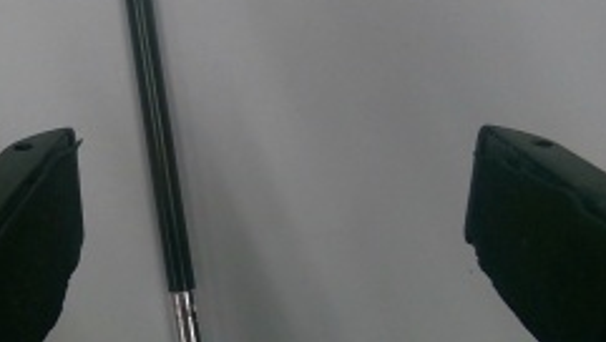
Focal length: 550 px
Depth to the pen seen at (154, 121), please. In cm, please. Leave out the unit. 14.9
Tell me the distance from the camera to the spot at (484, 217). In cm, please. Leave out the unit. 9.9
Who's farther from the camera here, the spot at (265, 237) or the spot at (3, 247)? spot at (265, 237)
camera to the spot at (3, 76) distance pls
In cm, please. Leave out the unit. 14.2
